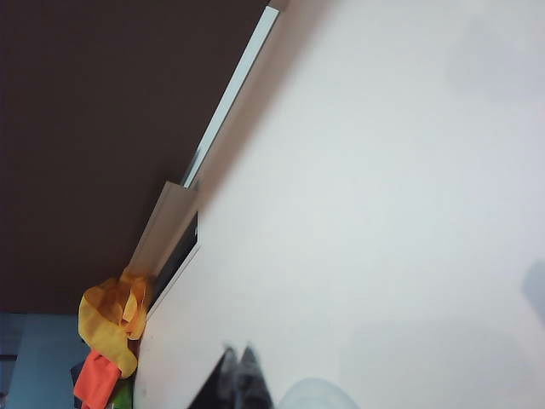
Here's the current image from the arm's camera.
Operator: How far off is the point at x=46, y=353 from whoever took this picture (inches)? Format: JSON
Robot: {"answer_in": 107.1}
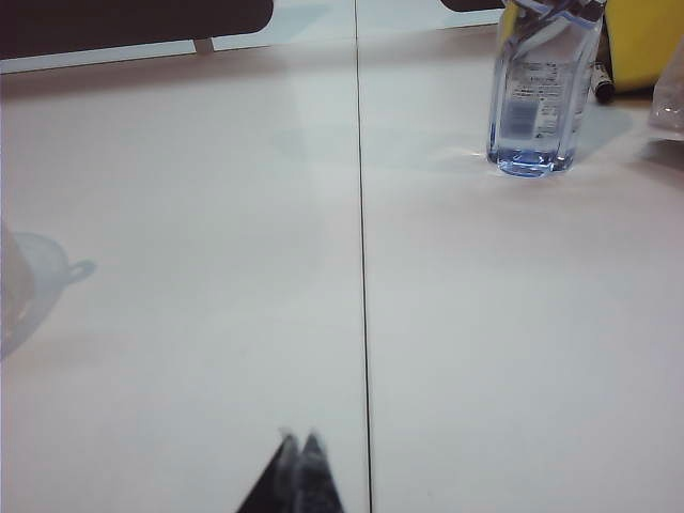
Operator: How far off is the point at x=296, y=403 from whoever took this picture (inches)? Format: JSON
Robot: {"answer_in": 9.0}
